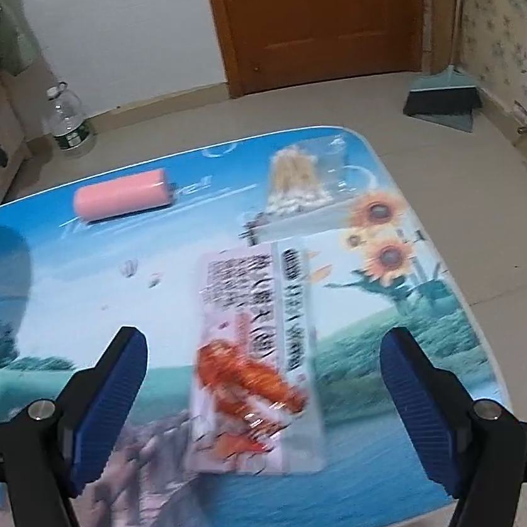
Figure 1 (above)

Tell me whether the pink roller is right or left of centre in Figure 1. left
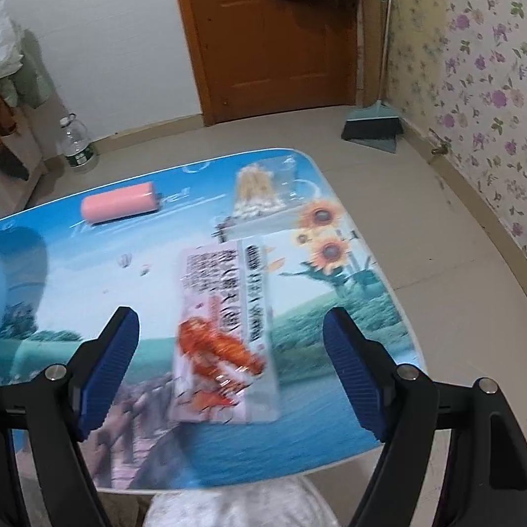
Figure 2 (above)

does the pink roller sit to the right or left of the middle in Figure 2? left
